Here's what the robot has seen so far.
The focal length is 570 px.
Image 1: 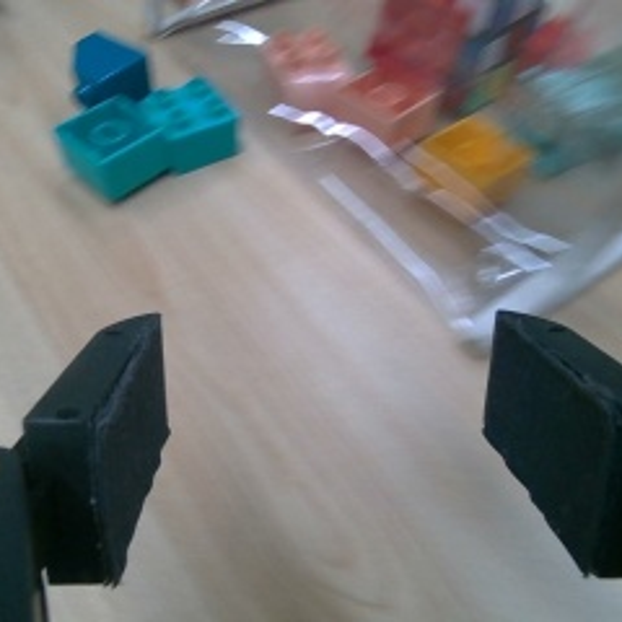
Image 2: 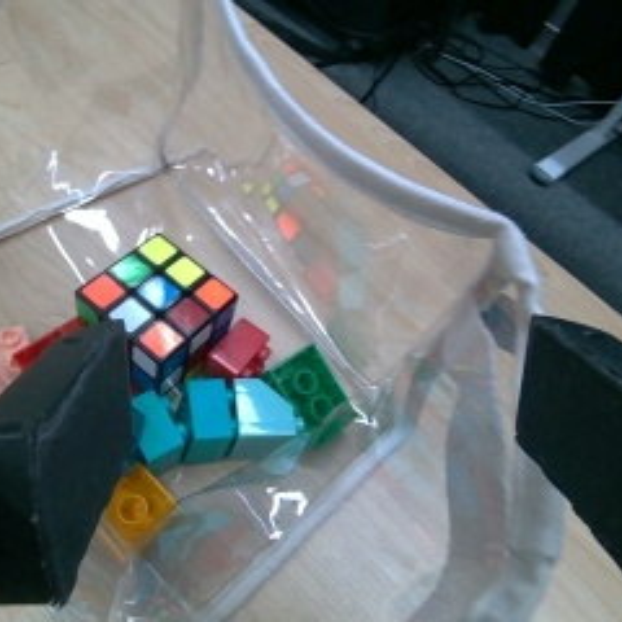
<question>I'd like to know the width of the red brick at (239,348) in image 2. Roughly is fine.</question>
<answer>About 1 inch.</answer>
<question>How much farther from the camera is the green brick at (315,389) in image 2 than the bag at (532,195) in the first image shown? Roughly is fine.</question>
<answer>3 inches.</answer>
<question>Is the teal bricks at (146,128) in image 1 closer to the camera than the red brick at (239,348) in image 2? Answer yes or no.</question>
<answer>Yes.</answer>
